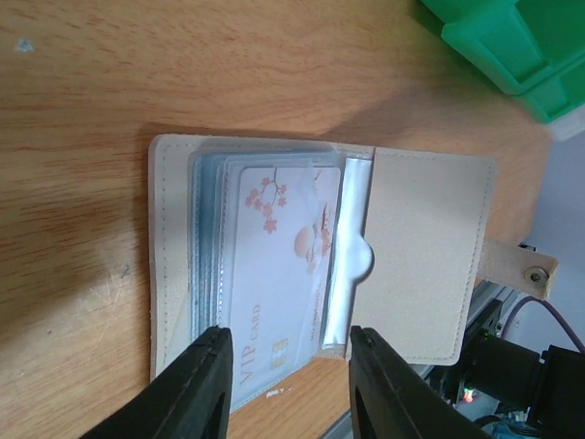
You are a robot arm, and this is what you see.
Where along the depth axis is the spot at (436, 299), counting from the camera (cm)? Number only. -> 18.0
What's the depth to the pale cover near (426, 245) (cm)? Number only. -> 17.3
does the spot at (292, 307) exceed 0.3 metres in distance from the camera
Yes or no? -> No.
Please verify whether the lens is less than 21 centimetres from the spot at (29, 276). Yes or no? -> Yes.
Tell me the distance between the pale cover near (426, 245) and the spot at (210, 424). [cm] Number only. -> 12.5
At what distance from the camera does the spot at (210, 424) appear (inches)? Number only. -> 3.2
